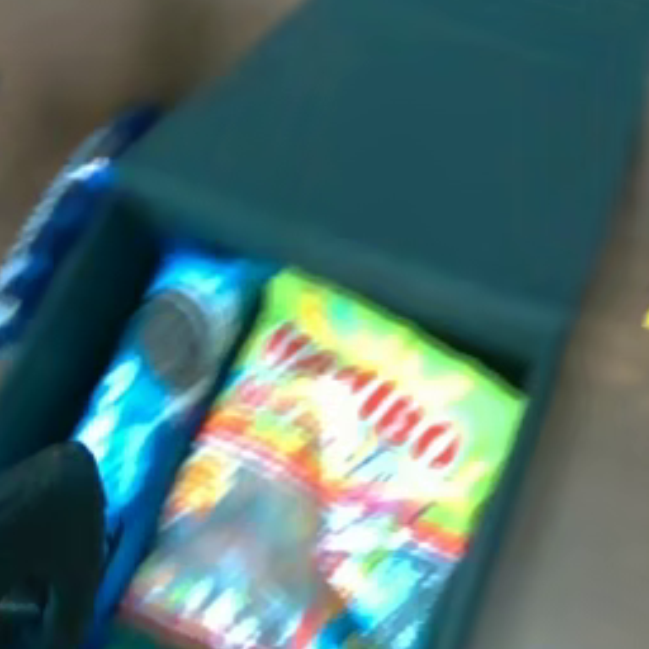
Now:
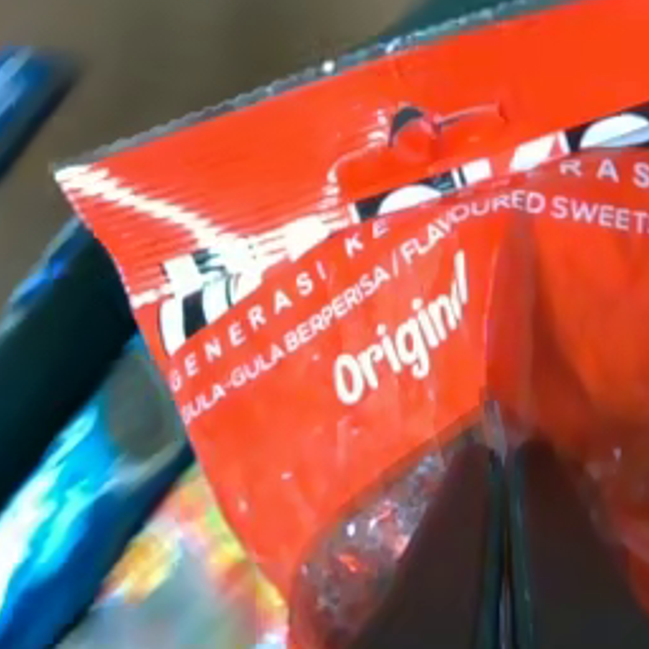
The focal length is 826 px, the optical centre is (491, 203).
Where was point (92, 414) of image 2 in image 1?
[132, 360]
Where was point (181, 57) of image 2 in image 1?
[95, 50]
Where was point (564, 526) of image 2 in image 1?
on the gripper
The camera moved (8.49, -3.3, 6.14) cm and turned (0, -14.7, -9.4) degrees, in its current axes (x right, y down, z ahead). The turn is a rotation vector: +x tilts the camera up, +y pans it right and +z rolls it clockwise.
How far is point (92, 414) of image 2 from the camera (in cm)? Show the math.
Match in image 1: (132, 360)
Lens distortion: small
Without the rotation = (132, 360) rotated by (0, 14.7, 9.4) degrees = (344, 309)
Disparity in x = 344 - 92 = 252 px
Pixels from centre = 344 - 491 = -147 px
Depth = (focal length * move right - pixels from centre * move ahead) / disparity = (826 * 8.49 - (-147) * 6.14) / 252 = (7012.74 - (-902.58)) / 252 = 7915.32 / 252 = 31.4 cm
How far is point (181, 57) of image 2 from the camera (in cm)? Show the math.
Match in image 1: (95, 50)
Lens distortion: small
Without the rotation = (95, 50) rotated by (0, 14.7, 9.4) degrees = (358, 21)
Disparity in x = 358 - 181 = 177 px
Pixels from centre = 358 - 491 = -133 px
Depth = (focal length * move right - pixels from centre * move ahead) / disparity = (826 * 8.49 - (-133) * 6.14) / 177 = (7012.74 - (-816.62)) / 177 = 7829.36 / 177 = 44.2 cm
